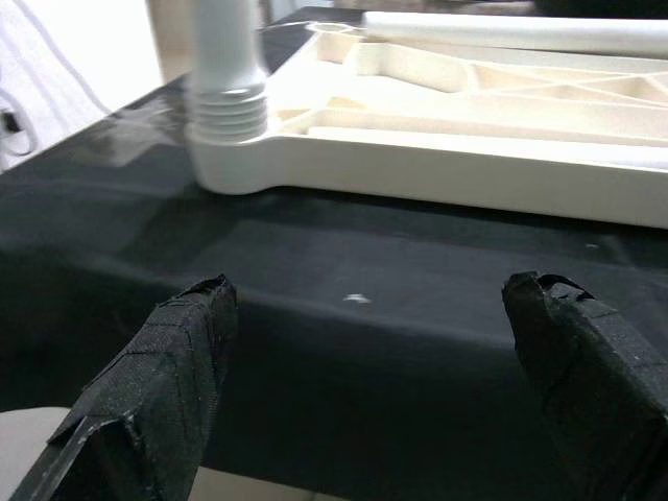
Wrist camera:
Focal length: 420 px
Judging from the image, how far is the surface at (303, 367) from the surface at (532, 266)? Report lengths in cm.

12.3 cm.

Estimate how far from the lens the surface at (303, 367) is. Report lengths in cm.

18.4 cm.

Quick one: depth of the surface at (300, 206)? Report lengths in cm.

25.4 cm.

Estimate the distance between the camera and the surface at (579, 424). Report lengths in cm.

7.5 cm.

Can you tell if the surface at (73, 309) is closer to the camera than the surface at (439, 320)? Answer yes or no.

No.

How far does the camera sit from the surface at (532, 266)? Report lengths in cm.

20.6 cm.

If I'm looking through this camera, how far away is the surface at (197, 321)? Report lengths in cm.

8.0 cm.

